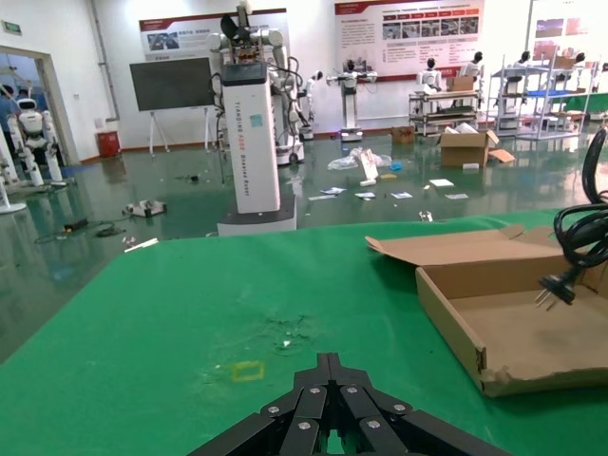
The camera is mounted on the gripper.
1. depth of the surface at (514, 159)
I need it in meters. No need to be exact.
4.3 m
2. depth of the surface at (182, 29)
I need it in meters. No need to be exact.
5.7 m
3. depth of the surface at (525, 283)
I need it in meters. No need to be exact.
0.5 m
